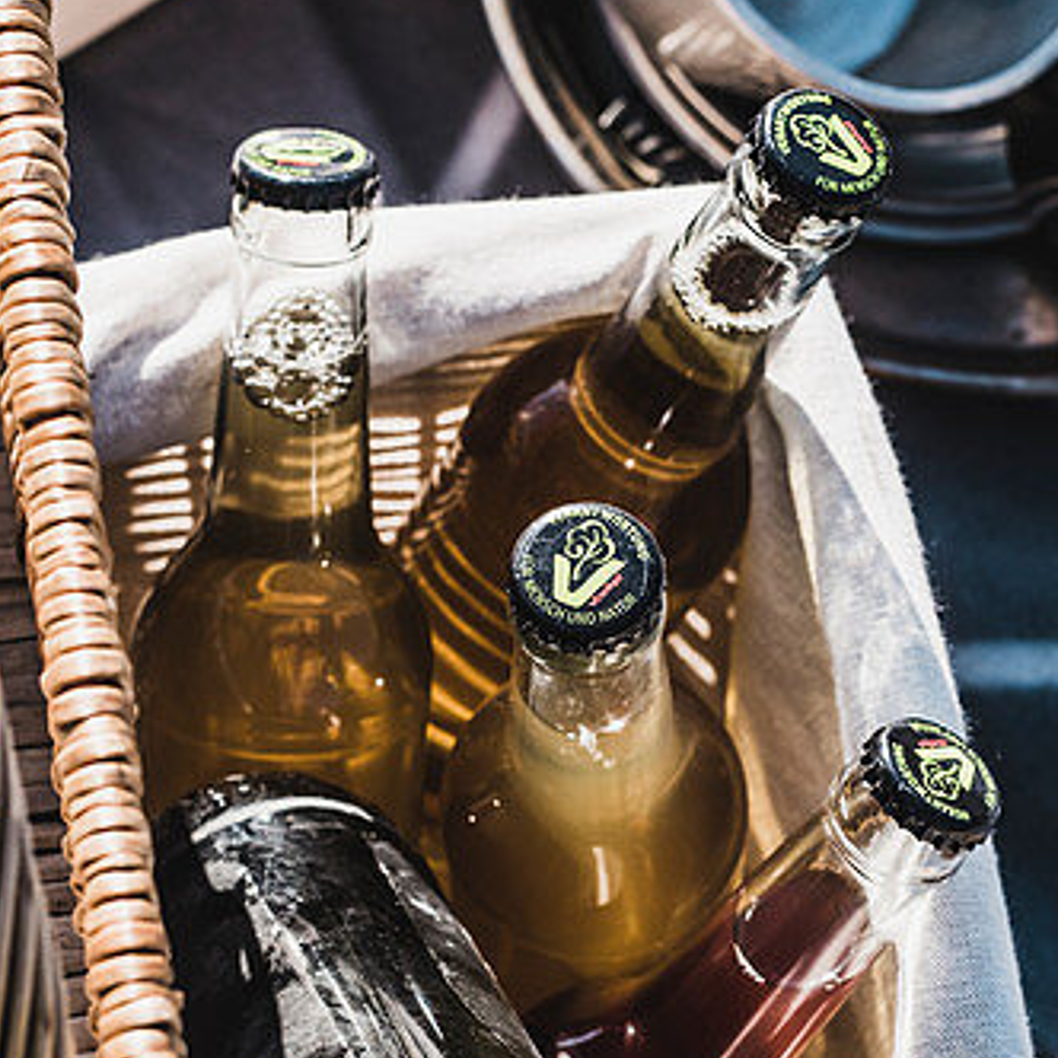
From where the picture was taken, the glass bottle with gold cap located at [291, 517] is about 80.7 cm away.
